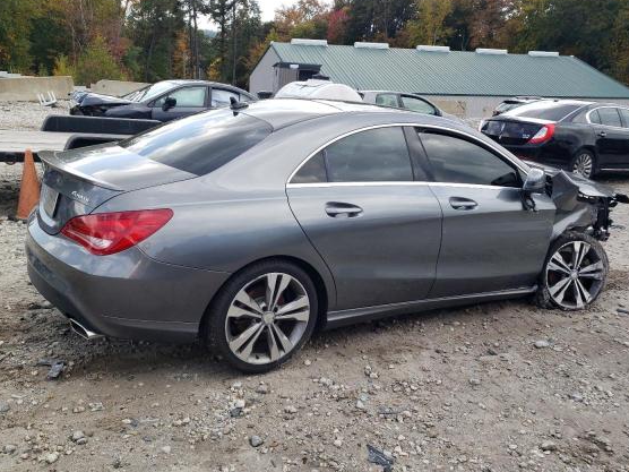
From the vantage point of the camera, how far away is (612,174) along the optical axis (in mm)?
13210

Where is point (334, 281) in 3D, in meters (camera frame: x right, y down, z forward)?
(0.12, 0.28, 3.74)

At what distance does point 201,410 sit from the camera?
3.28 m

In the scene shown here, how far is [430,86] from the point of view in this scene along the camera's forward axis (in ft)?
133

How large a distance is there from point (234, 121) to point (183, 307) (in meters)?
1.40

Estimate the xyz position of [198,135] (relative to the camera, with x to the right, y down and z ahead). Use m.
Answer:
(-0.76, -0.66, 3.99)

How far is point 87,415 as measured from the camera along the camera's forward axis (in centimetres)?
316

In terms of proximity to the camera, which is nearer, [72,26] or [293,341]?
[293,341]

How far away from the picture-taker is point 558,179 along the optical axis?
192 inches

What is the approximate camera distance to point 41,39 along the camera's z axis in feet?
191

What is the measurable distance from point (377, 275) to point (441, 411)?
0.93 m

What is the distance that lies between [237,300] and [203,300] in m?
0.20

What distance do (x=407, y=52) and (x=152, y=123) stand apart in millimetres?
38149

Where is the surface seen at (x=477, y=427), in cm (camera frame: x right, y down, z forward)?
(91, 106, 336)

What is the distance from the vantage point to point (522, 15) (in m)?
66.1

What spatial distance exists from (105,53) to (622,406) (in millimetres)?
36964

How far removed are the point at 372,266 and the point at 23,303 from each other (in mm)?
2605

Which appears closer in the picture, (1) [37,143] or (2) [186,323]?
(2) [186,323]

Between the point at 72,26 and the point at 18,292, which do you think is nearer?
the point at 18,292

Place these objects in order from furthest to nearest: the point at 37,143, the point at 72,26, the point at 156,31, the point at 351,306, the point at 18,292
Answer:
the point at 156,31, the point at 72,26, the point at 37,143, the point at 18,292, the point at 351,306

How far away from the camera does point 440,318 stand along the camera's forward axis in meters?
4.72

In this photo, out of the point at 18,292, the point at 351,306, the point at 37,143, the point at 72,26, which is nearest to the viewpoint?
the point at 351,306

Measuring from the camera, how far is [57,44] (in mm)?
58959
